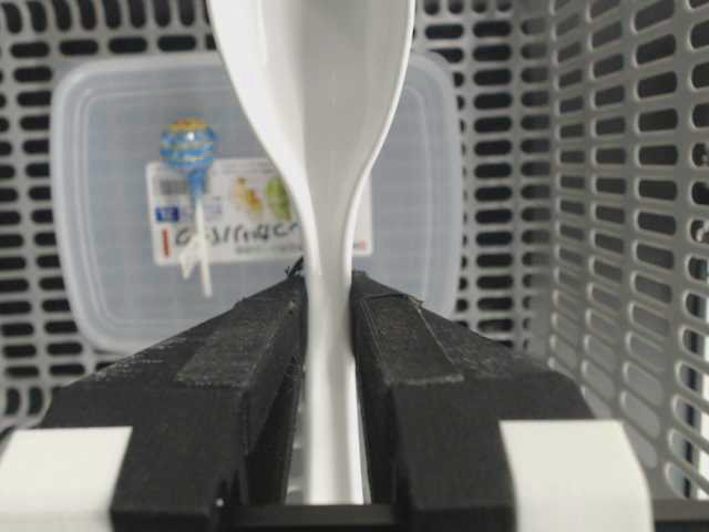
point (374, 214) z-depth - 0.375 m
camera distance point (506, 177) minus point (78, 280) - 0.069 m
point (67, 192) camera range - 0.360 m
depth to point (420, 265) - 0.380 m
